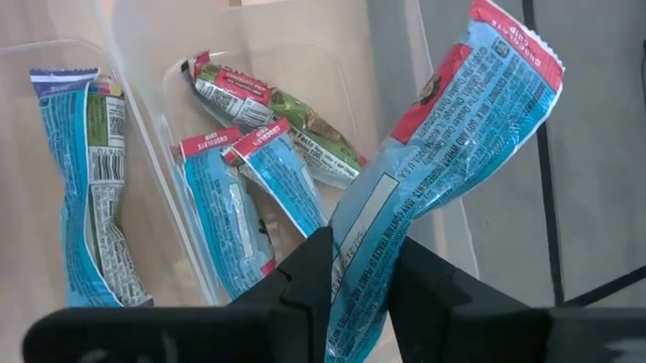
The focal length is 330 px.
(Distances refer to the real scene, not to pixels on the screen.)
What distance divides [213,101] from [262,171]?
47 mm

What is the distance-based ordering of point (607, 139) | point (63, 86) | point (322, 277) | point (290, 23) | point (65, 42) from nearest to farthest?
point (322, 277), point (63, 86), point (65, 42), point (290, 23), point (607, 139)

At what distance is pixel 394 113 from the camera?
25.4 centimetres

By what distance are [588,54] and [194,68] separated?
6.713 feet

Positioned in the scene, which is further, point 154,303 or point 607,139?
point 607,139

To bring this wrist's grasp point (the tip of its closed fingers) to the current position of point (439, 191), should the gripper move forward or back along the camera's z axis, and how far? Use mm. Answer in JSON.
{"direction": "back", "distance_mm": 25}

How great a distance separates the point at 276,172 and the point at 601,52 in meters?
2.117

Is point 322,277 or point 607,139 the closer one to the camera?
point 322,277

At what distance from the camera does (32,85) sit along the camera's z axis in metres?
0.160

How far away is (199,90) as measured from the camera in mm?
176

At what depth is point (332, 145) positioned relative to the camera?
0.656 feet

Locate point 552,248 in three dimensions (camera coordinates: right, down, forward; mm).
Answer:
(1077, 309, 1528)

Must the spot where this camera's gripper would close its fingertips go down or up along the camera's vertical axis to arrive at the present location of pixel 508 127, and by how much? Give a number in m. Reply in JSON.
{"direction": "up", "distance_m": 0.033}

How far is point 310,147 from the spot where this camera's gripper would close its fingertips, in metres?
0.098

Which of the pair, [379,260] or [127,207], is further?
[127,207]

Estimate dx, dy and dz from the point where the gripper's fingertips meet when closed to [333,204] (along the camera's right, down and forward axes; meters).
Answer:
(-0.003, -0.003, 0.125)

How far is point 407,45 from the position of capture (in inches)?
10.08

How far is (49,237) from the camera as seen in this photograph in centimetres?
17.9

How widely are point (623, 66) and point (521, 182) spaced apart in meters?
0.927

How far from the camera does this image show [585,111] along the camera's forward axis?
159.0 centimetres

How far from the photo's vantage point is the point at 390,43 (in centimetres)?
25.2

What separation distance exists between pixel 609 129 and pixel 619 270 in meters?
0.744

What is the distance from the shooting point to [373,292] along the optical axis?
8.7cm

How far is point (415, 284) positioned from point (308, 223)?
114 mm

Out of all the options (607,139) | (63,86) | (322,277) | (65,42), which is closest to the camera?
(322,277)

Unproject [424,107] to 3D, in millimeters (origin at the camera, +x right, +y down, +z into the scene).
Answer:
(27, -20, 88)

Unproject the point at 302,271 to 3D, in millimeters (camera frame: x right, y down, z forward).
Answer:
(-5, 20, 73)
